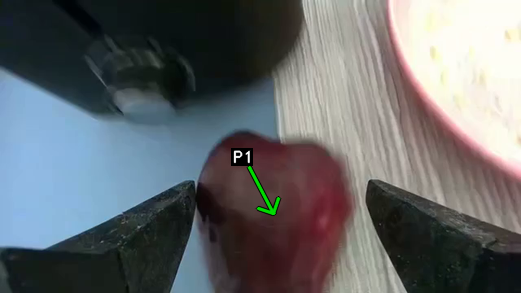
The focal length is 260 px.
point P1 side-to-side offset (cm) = left by 0.6
